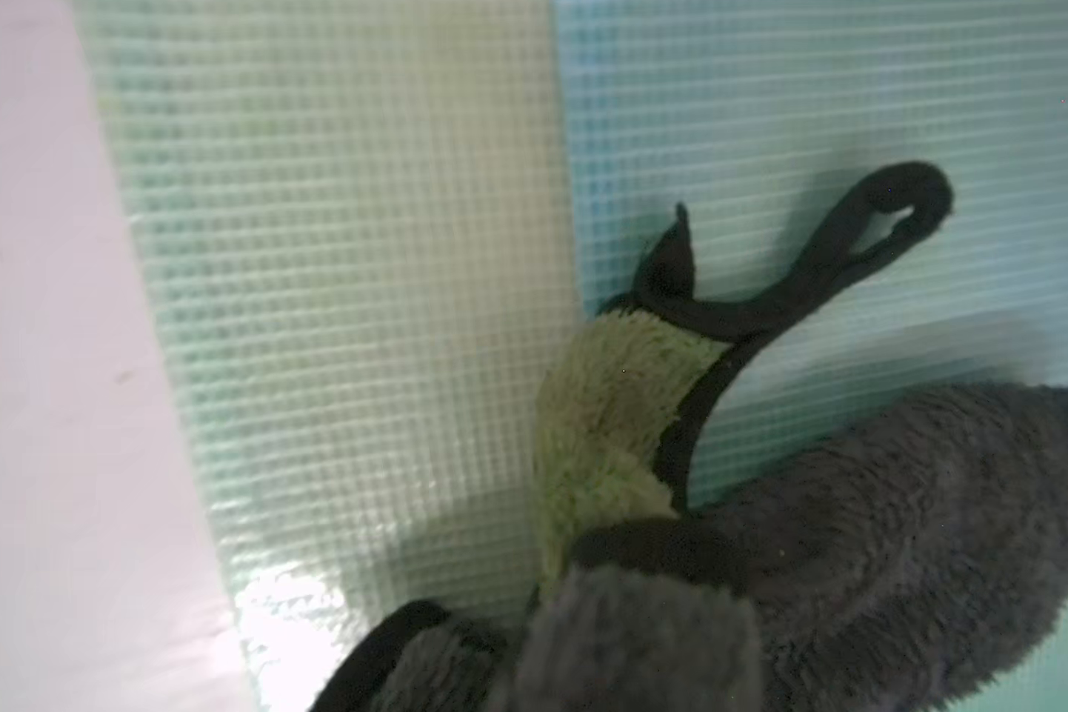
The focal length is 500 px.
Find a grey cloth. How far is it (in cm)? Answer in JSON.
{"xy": [992, 468], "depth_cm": 10.2}
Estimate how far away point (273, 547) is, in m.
0.10
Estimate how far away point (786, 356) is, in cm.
10.9
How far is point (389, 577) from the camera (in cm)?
10.6
